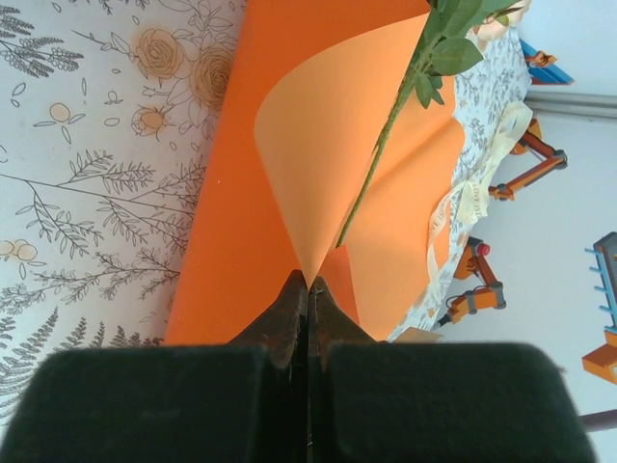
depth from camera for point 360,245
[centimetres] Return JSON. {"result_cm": 44.4}
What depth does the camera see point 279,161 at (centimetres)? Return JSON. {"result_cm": 13.5}
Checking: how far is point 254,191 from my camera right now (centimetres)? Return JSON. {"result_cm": 21.2}
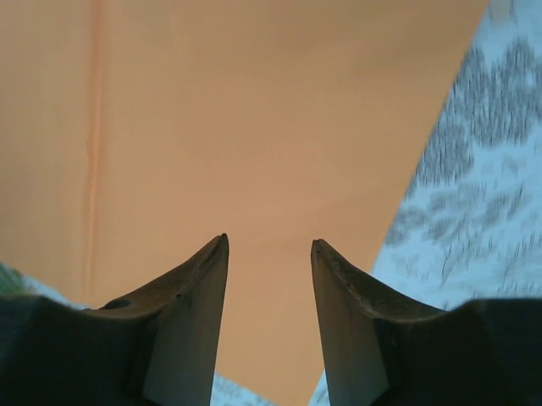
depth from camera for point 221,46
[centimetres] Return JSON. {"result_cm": 24.4}
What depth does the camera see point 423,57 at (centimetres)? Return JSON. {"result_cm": 20.3}
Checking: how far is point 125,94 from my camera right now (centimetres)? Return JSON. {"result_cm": 28.6}
